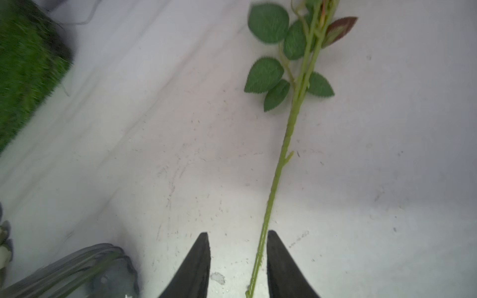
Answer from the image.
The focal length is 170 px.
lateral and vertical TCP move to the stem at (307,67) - right by 6.5 cm; up by 8.0 cm
